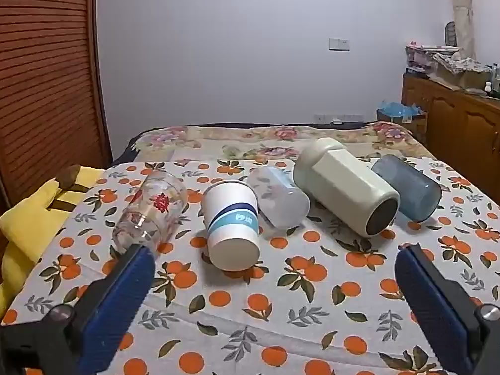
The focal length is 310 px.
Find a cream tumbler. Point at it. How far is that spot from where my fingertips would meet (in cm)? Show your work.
Where the fingertips would meet: at (275, 241), depth ≈ 13.1 cm
Cream tumbler: at (345, 193), depth ≈ 35.5 cm
Ahead = object depth - fingertip depth = 35.5 - 13.1 = 22.4 cm
Right of the fingertips ≈ 8.3 cm
Down from the fingertips ≈ 0.2 cm
Total distance = √(ahead² + right² + down²) = √(22.4² + 8.3² + 0.2²) = 23.9 cm
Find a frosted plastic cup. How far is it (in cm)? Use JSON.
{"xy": [279, 195], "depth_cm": 36.4}
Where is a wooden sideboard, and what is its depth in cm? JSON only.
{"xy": [492, 134], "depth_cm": 140.7}
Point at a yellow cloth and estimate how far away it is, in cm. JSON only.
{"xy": [30, 224], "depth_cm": 43.4}
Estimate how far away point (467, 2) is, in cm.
176.8
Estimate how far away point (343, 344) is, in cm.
22.4
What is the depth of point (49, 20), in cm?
74.1
